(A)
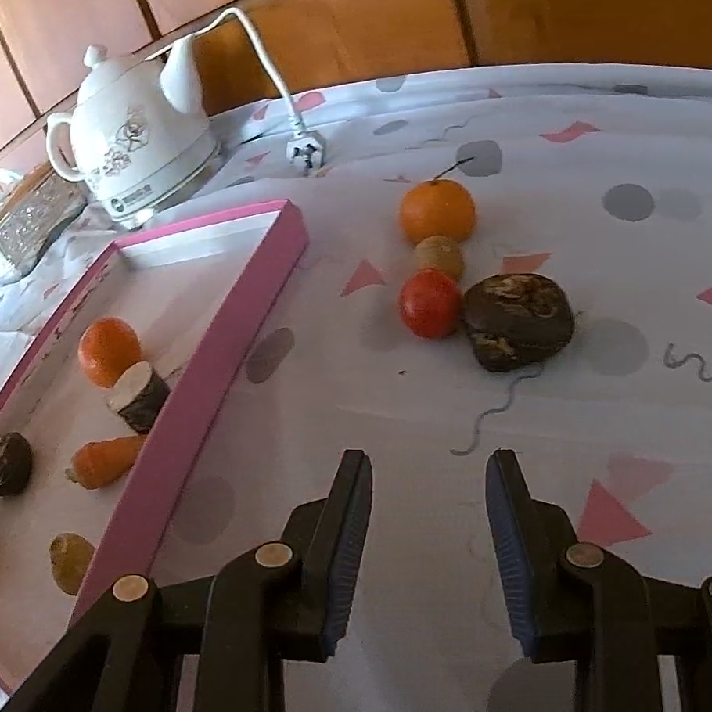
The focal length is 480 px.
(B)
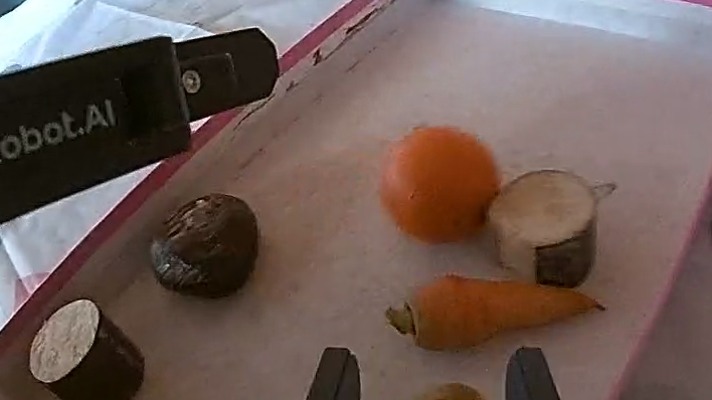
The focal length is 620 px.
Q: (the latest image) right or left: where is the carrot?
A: right
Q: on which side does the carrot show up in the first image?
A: left
